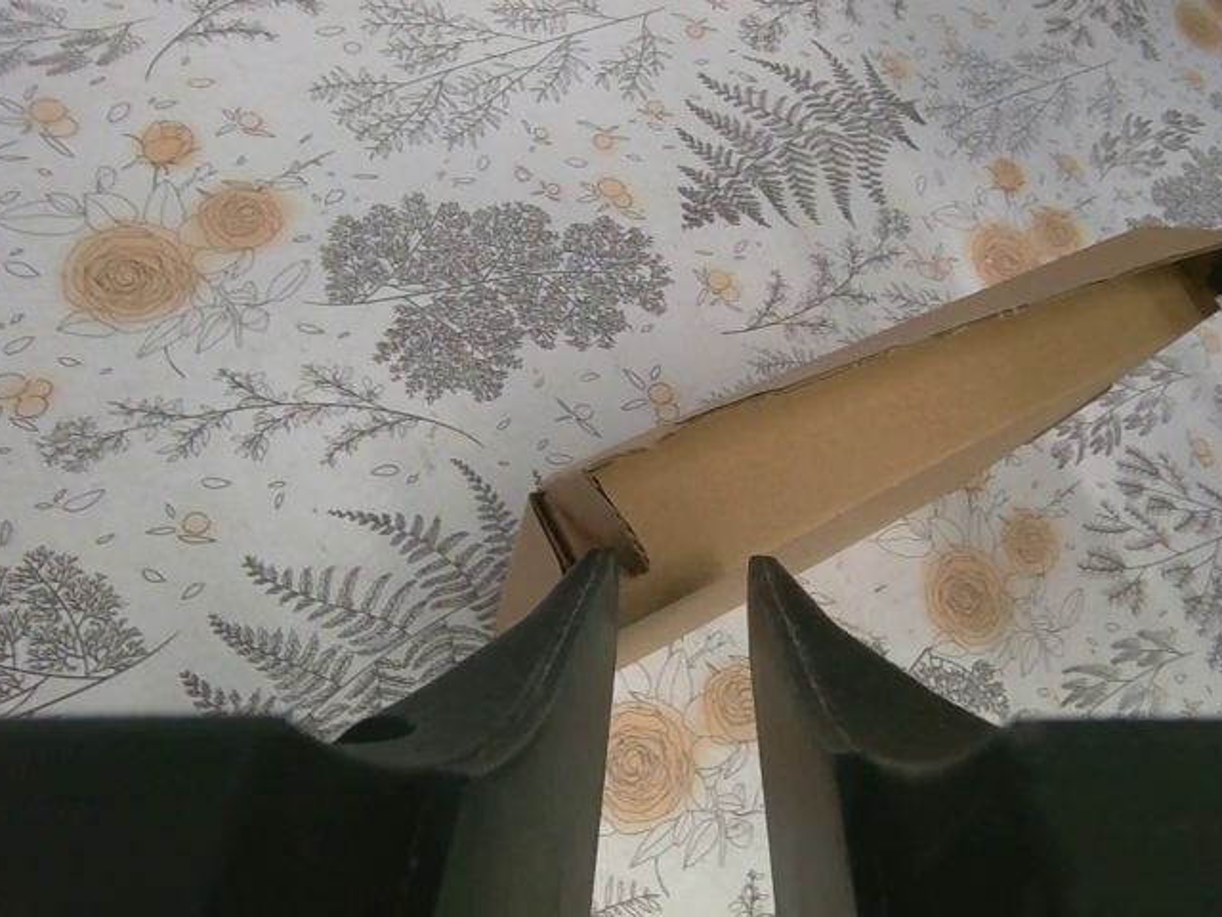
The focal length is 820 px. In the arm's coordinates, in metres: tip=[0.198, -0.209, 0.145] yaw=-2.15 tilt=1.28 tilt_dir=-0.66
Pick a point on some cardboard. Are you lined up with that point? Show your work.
Cardboard: at (781, 472)
Going straight down, the gripper lands at: (676, 581)
Gap right in the image ≈ 0.021 m
Gap up in the image ≈ 0.025 m
Image right, in the arm's axes = (cos(yaw), sin(yaw)) = (cos(-2.15), sin(-2.15)) = (-0.547, -0.837)
Image up, in the arm's axes = (-sin(yaw), cos(yaw)) = (0.837, -0.547)
Move = gap right × image right + gap up × image up = 0.021 × (-0.547, -0.837) + 0.025 × (0.837, -0.547) = (0.009, -0.031) m
Goal = tip + move = (0.198, -0.209) + (0.009, -0.031) = (0.207, -0.240) m
Distance to move = √(0.009² + (-0.031)²) = 0.032 m
Lined up (within 0.02 m)? 0.032 ≥ 0.02, so no
